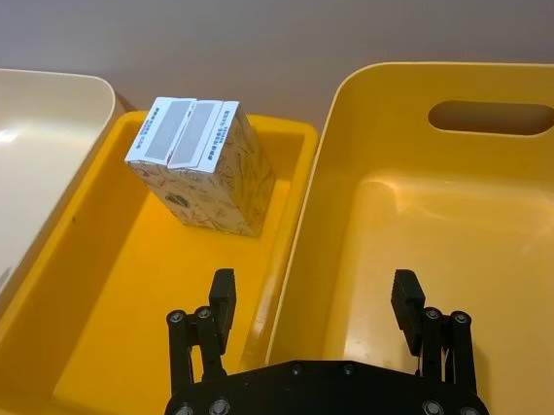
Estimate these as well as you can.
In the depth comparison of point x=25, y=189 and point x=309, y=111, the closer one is point x=309, y=111.
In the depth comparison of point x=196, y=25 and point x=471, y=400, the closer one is point x=471, y=400.
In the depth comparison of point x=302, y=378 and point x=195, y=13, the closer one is point x=302, y=378.
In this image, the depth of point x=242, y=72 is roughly 303 mm.
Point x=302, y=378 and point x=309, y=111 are 244 mm apart.
